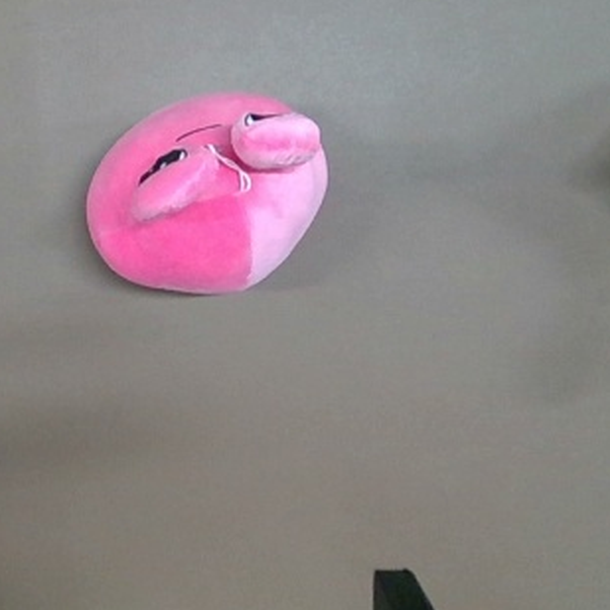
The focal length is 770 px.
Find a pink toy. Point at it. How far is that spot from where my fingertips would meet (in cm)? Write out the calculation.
Where the fingertips would meet: pixel (150, 583), depth ≈ 16.4 cm
Pink toy: pixel (210, 188), depth ≈ 51.8 cm
Ahead = object depth − fingertip depth = 51.8 − 16.4 = 35.4 cm
Right of the fingertips ≈ 1.8 cm
Down from the fingertips ≈ -13.9 cm
Distance = √(ahead² + right² + down²) = √(35.4² + 1.8² + (-13.9)²) = 38.1 cm
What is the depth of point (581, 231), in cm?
68.4
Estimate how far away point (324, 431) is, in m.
0.705
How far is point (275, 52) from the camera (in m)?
0.647
